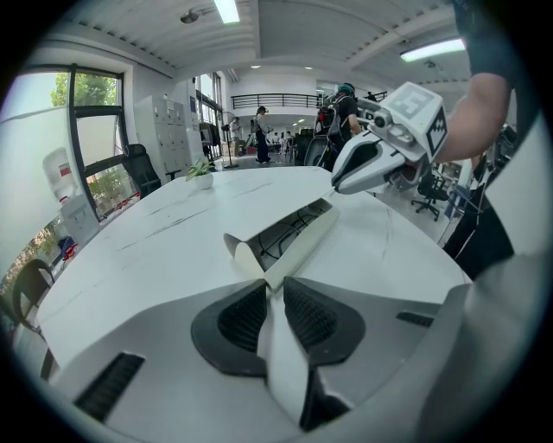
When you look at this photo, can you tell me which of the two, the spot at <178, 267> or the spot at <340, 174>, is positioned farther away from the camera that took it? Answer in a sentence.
Of the spot at <178, 267> and the spot at <340, 174>, the one farther from the camera is the spot at <340, 174>.
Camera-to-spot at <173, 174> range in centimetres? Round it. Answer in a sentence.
The camera depth at the spot at <173, 174> is 152 cm.
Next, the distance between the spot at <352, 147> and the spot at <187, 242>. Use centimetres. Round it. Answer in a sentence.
The estimated distance from the spot at <187, 242> to the spot at <352, 147> is 28 cm.
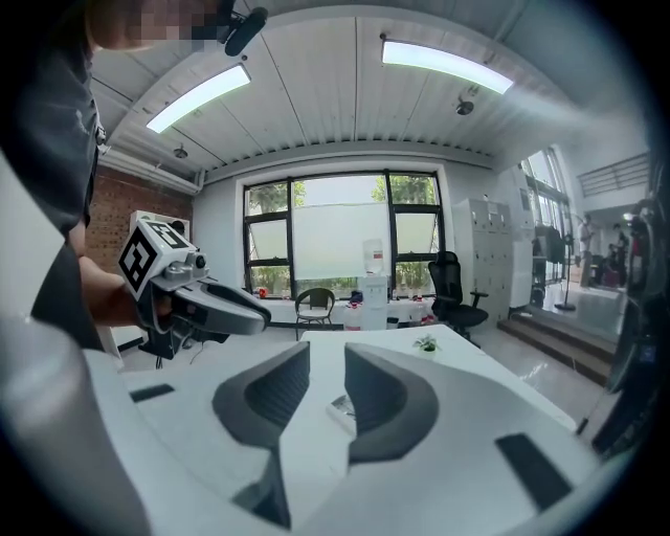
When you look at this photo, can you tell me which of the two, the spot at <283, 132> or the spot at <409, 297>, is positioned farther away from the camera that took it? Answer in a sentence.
Of the spot at <283, 132> and the spot at <409, 297>, the one farther from the camera is the spot at <409, 297>.
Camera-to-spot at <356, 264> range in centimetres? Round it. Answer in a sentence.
The camera depth at the spot at <356, 264> is 256 cm.
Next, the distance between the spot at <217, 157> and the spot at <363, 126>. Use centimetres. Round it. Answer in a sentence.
The estimated distance from the spot at <363, 126> to the spot at <217, 157> is 234 cm.
